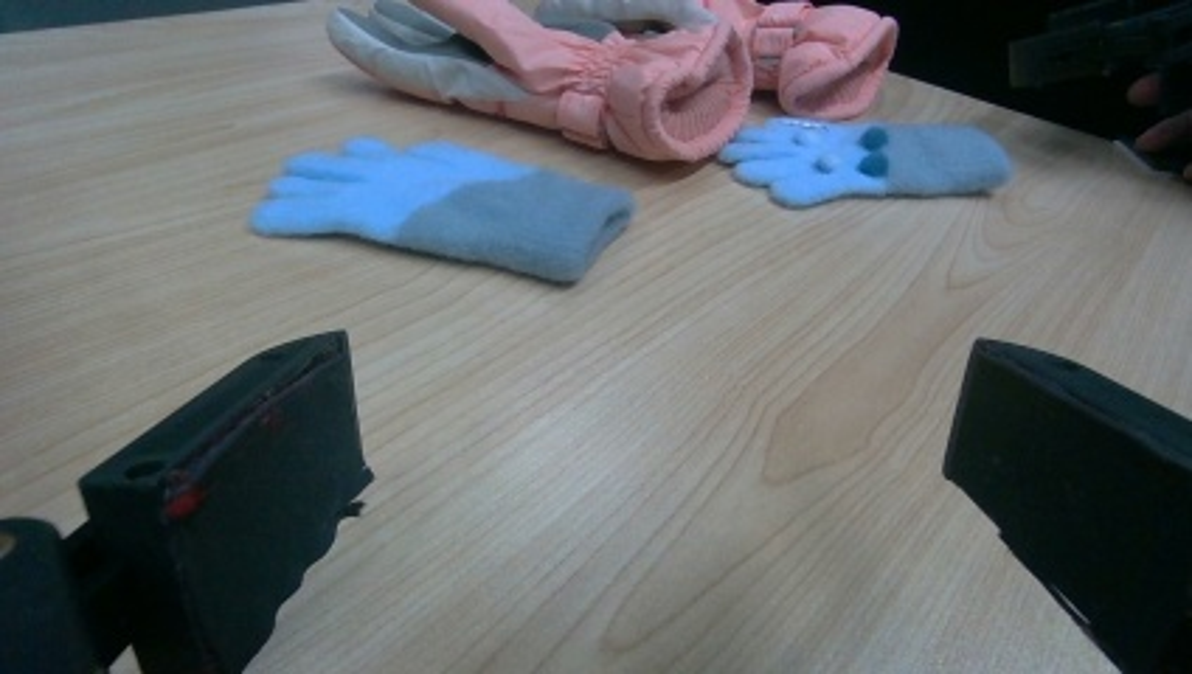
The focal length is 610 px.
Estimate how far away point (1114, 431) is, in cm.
6.4
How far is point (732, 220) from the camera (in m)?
0.25
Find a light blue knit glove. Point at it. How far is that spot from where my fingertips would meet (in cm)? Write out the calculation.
Where the fingertips would meet: at (648, 378), depth ≈ 11.4 cm
Light blue knit glove: at (813, 161), depth ≈ 28.5 cm
Forward = object depth - fingertip depth = 28.5 - 11.4 = 17.1 cm
Right of the fingertips ≈ 9.2 cm
Down from the fingertips ≈ -9.0 cm
Distance = √(forward² + right² + down²) = √(17.1² + 9.2² + (-9.0)²) = 21.4 cm
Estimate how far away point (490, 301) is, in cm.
19.9
